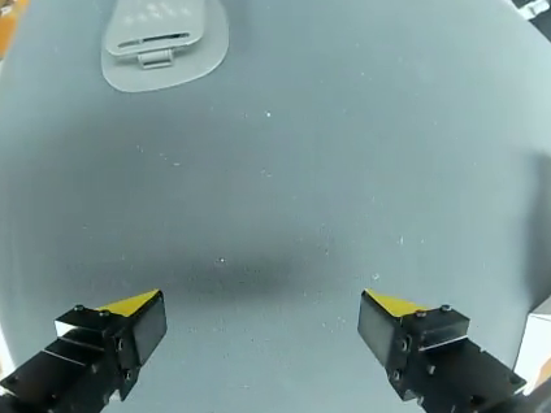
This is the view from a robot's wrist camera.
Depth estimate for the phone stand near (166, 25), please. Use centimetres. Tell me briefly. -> 12.0 cm from the camera.
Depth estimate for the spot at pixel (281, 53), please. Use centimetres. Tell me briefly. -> 15.6 cm from the camera.
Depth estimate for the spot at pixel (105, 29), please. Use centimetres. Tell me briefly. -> 13.5 cm from the camera.
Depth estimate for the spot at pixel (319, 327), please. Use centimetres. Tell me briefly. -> 15.7 cm from the camera.
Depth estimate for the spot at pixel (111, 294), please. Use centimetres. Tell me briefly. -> 13.5 cm from the camera.
